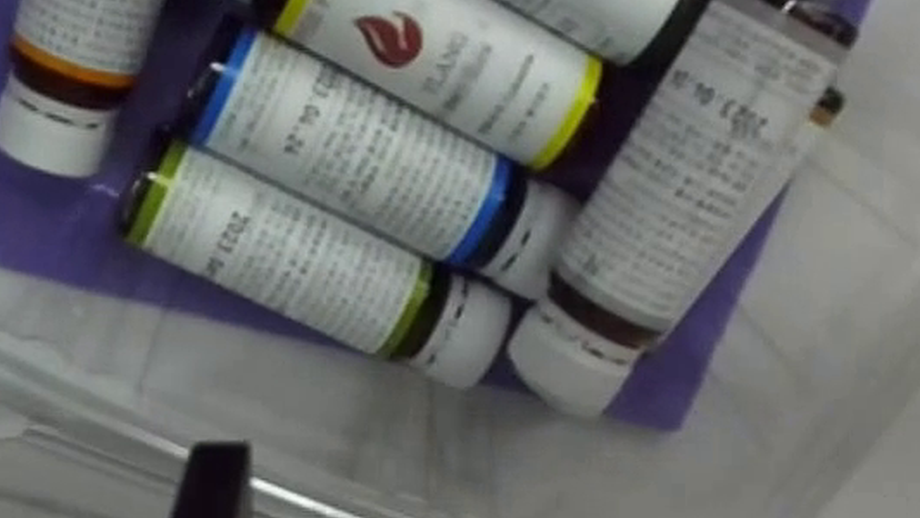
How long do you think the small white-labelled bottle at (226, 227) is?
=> I'd say 7.6 cm.
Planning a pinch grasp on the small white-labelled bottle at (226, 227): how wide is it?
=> The small white-labelled bottle at (226, 227): about 2.1 cm.
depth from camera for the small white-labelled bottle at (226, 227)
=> Around 23.2 cm.
